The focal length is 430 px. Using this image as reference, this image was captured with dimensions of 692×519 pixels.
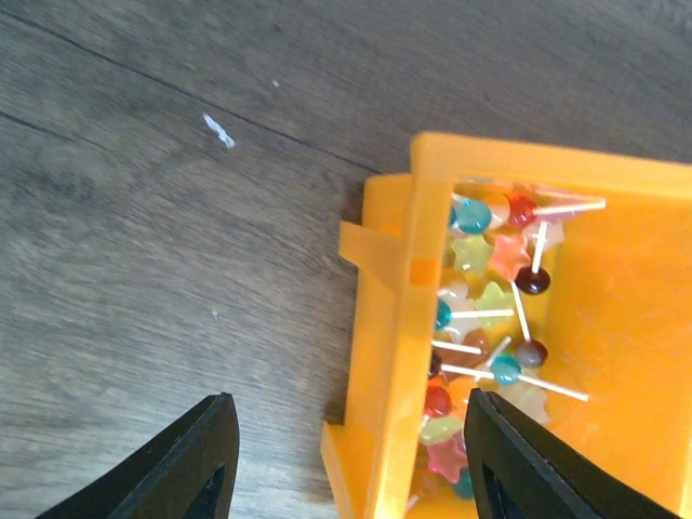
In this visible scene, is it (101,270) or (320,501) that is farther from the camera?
(320,501)

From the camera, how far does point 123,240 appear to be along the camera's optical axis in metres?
0.161

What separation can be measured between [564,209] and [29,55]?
214 mm

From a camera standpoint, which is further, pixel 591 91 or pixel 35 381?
pixel 591 91

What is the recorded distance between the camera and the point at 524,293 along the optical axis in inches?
8.05

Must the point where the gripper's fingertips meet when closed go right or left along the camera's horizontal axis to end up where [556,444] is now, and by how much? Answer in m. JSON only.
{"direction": "right", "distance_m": 0.032}

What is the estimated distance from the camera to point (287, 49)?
0.165 metres

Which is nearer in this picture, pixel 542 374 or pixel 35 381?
pixel 35 381

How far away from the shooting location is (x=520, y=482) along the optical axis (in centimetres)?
6.7

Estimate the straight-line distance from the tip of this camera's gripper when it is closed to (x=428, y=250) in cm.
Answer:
4.5

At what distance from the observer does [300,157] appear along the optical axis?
0.566 ft

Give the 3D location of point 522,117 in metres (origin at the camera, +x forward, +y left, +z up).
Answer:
(0.194, -0.079, 0.067)

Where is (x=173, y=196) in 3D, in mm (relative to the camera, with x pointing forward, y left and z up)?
(163, 68, 26)

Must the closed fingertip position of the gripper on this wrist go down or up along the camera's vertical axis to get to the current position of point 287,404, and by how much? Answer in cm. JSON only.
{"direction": "down", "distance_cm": 2.8}

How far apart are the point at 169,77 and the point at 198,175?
0.121 ft

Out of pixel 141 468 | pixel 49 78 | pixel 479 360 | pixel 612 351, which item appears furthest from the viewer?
pixel 479 360

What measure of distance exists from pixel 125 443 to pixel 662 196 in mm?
216

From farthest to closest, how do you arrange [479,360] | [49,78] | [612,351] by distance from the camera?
1. [479,360]
2. [612,351]
3. [49,78]

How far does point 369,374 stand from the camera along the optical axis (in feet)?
0.551

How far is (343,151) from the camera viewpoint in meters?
0.176

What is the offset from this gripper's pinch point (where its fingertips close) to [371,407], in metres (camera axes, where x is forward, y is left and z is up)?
(0.070, -0.008, -0.021)

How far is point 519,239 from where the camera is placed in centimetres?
19.4

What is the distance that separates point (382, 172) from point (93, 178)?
112 millimetres

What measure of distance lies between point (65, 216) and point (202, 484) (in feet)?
0.414

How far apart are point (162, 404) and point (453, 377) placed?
128 mm

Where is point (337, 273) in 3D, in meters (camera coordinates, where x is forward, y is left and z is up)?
(0.184, 0.005, -0.004)

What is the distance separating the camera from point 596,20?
0.642ft
